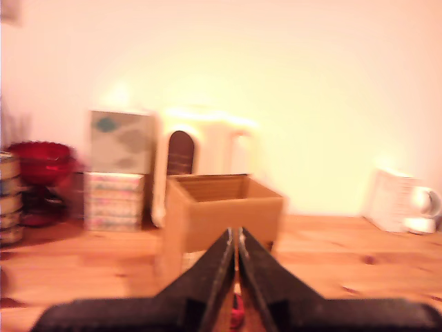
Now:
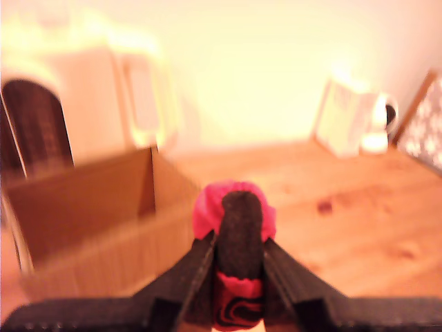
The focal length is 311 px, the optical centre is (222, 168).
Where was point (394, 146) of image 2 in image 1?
[437, 229]
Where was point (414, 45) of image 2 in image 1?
out of view
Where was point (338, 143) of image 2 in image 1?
[383, 215]
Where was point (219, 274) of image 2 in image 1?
on the gripper
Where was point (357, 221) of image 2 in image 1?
[396, 272]
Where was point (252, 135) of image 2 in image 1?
[310, 200]
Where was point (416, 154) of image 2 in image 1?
out of view
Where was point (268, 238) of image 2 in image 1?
on the gripper
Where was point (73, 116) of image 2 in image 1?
[203, 154]
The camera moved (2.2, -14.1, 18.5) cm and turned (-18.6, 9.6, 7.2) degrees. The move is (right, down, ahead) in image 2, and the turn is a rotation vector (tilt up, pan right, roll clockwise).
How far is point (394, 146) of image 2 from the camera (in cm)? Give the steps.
Same point in image 1: (437, 229)
Lens distortion: small
Corrected for the turn = (437, 229) rotated by (18.6, -9.6, -7.2) degrees = (367, 104)
Parallax in y = 104 - 146 = -42 px
Pixels from centre = 104 - 168 = -64 px
Depth = (focal length * move down - pixels from centre * move ahead) / parallax = (311 * (-14.1) - (-64) * 18.5) / (-42) = (-4385.1 - (-1184)) / (-42) = -3201.1 / (-42) = 76.2 cm
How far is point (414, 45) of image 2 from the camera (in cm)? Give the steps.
Same point in image 1: out of view, so can't triangulate
Depth by eye: about 68.4 cm
